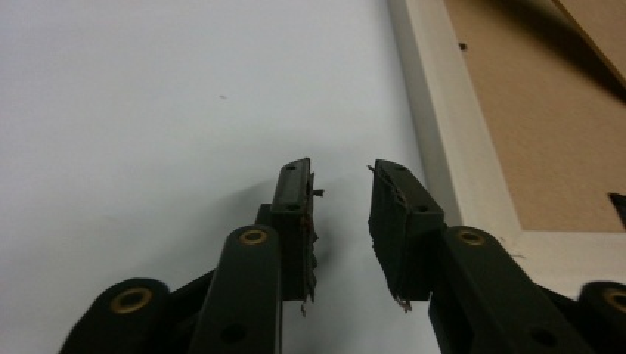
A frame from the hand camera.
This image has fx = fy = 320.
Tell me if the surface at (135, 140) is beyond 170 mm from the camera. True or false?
False
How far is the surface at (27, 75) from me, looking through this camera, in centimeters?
14.0 cm, roughly.
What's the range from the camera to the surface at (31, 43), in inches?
It's 5.8 in away.
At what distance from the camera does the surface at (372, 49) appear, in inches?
About 7.0 in from the camera.
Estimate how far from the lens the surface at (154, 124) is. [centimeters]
The depth is 13.8 cm.
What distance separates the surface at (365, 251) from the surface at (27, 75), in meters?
Around 0.164 m, point to point.
